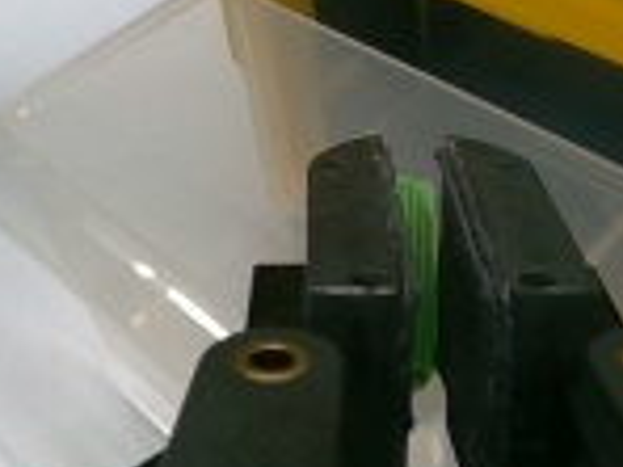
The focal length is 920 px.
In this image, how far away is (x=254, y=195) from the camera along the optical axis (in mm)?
257

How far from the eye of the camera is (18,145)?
18.1 cm

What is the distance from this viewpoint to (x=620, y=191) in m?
0.165

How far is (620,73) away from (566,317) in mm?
144

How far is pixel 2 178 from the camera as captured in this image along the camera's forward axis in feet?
0.596

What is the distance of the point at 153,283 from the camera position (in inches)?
6.03

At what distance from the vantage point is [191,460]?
6.1 cm

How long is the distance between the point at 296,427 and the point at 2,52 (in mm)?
363

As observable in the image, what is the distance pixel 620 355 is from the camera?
0.227ft

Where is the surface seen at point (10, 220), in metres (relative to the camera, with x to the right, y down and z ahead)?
(-0.059, -0.003, 0.181)

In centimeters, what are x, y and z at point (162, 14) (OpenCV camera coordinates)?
(-3.4, -5.0, 20.6)

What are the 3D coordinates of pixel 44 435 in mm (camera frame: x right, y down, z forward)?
(-73, 55, 258)

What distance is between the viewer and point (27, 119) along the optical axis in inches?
7.56

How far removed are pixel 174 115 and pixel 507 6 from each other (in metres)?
0.085

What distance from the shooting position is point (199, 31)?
21.5 centimetres

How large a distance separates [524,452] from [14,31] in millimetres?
370

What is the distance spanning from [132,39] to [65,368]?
0.113 meters
